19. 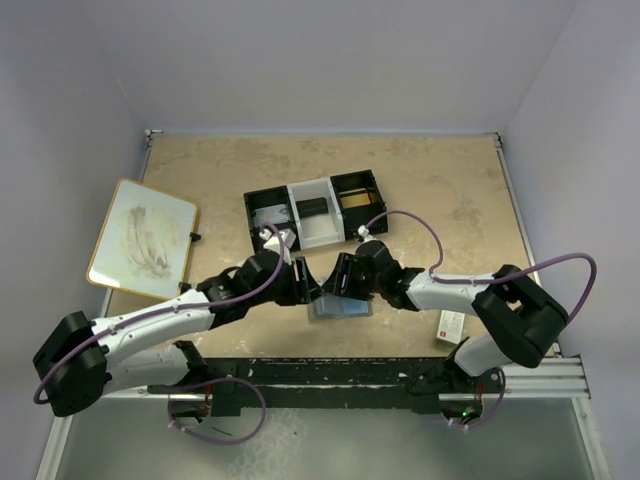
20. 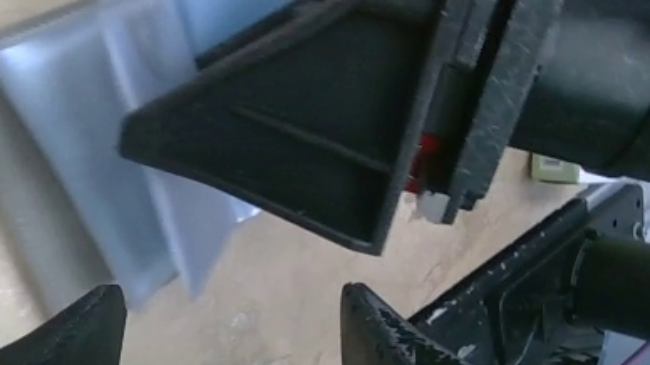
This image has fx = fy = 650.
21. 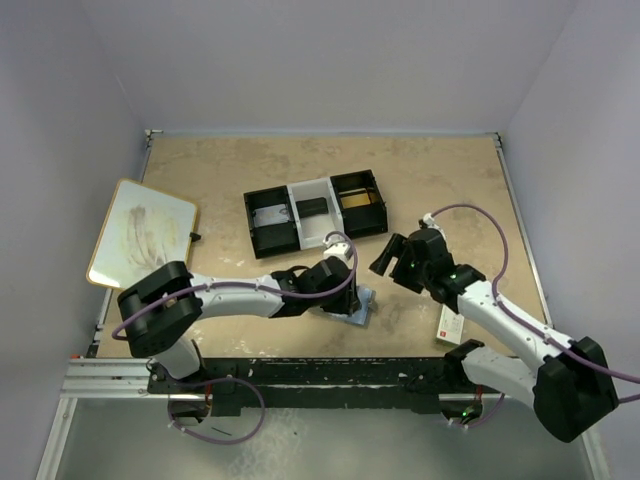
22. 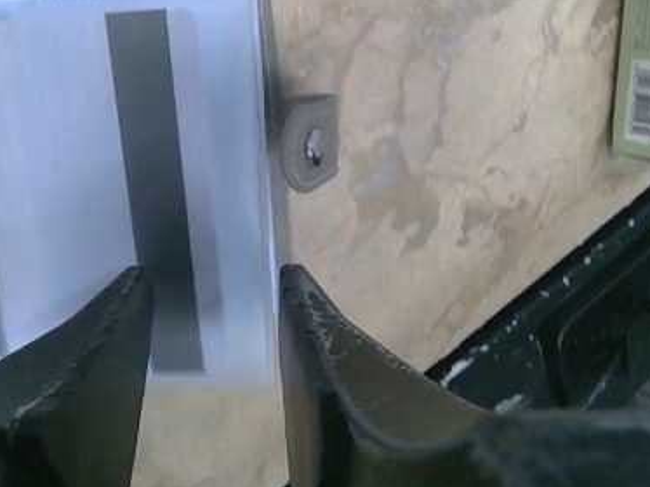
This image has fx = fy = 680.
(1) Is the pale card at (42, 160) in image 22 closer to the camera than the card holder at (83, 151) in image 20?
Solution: Yes.
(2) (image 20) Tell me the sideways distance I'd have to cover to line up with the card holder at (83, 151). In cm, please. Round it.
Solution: Left: 5 centimetres.
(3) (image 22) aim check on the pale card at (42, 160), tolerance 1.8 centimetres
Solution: No.
